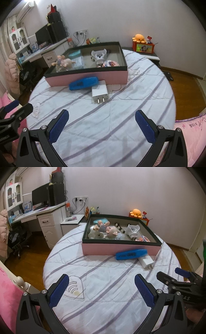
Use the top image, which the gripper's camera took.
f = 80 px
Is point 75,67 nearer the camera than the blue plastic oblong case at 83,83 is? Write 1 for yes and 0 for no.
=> 0
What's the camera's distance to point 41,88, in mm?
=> Roughly 267mm.
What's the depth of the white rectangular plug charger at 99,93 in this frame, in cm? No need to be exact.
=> Roughly 19cm.
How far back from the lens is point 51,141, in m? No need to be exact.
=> Roughly 0.05m.
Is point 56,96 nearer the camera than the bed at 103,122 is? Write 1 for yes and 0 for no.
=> 0
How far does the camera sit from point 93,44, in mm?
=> Roughly 355mm.
